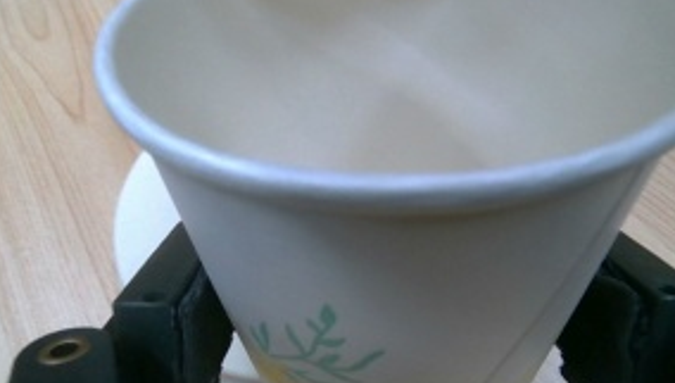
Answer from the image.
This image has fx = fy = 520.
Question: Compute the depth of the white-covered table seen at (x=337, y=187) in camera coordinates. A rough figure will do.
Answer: Not found.

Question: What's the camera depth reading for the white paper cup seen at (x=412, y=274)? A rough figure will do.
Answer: Approximately 0.05 m.

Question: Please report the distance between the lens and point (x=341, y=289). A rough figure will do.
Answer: Approximately 0.05 m.

